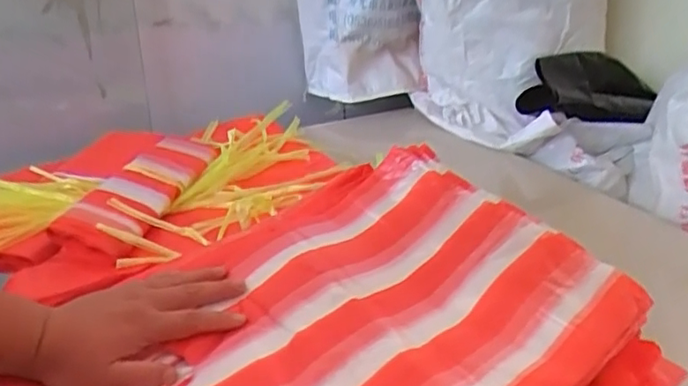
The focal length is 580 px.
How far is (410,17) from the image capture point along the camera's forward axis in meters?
1.127

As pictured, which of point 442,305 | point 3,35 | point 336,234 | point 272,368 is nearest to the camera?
point 272,368

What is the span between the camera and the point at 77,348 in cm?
45.2

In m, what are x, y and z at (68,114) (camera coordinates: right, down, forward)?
(-0.500, -0.143, 1.045)

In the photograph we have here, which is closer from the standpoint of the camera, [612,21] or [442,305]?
[442,305]

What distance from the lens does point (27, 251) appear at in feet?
2.190

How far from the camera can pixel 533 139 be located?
100.6cm

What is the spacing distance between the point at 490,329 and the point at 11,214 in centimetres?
58.8

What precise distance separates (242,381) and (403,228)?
9.19 inches

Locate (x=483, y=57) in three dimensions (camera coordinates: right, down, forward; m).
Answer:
(0.249, -0.241, 1.023)

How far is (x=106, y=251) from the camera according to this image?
666 millimetres

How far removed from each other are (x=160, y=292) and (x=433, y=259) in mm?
253

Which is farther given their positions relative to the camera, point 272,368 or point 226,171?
point 226,171

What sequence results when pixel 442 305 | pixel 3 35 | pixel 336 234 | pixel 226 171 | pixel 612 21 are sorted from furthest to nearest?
pixel 612 21
pixel 3 35
pixel 226 171
pixel 336 234
pixel 442 305

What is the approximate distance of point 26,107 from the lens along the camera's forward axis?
3.376 feet

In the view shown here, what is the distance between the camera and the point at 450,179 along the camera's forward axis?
618 mm

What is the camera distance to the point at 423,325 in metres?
0.485

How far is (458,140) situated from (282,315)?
0.711 metres

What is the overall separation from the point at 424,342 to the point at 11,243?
0.497 metres

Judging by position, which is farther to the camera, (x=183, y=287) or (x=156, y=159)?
(x=156, y=159)

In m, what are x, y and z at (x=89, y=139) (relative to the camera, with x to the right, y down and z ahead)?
(-0.481, -0.101, 1.087)

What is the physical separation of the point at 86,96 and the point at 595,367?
3.060 feet

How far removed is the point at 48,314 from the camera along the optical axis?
1.506 feet
